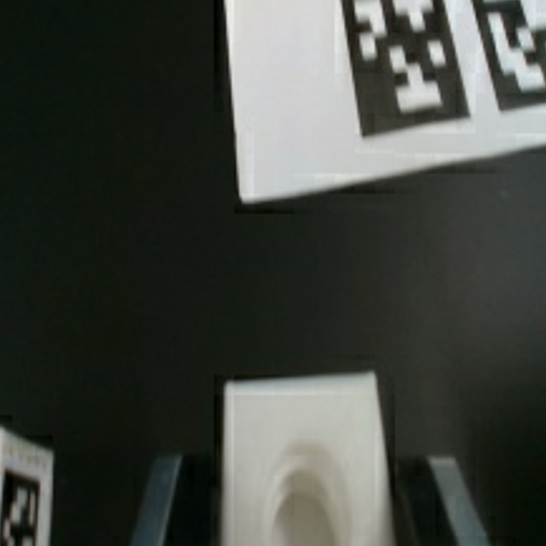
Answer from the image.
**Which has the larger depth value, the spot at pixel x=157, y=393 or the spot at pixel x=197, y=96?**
The spot at pixel x=197, y=96

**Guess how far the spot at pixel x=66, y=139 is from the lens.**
About 15.9 centimeters

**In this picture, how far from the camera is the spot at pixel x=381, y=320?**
About 14.8 centimeters

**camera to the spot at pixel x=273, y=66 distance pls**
About 17.1 centimeters

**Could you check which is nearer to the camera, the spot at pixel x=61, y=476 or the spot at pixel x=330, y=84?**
The spot at pixel x=61, y=476

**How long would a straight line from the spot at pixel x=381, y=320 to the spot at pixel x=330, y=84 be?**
About 6.2 centimeters

